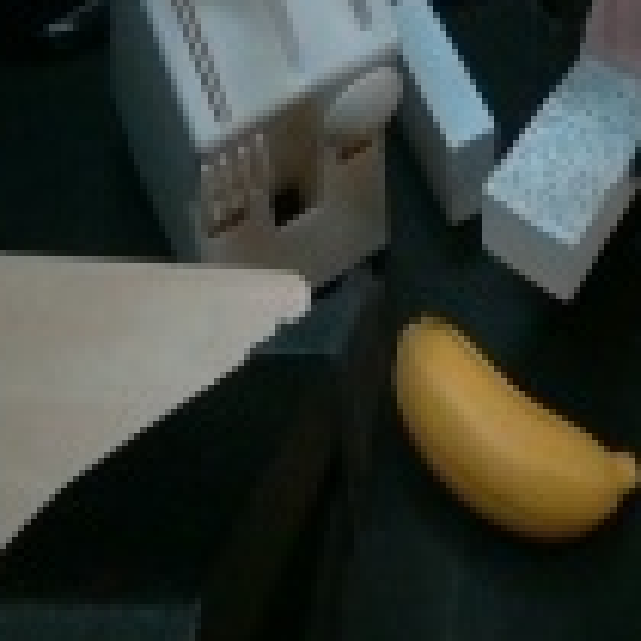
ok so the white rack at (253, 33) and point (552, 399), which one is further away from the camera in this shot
point (552, 399)
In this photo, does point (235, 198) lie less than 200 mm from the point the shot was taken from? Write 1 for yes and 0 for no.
0
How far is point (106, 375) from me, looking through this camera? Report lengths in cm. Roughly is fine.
25
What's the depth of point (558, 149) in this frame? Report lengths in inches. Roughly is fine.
13
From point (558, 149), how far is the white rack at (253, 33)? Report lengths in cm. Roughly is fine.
11
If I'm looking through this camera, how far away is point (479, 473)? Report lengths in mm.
325
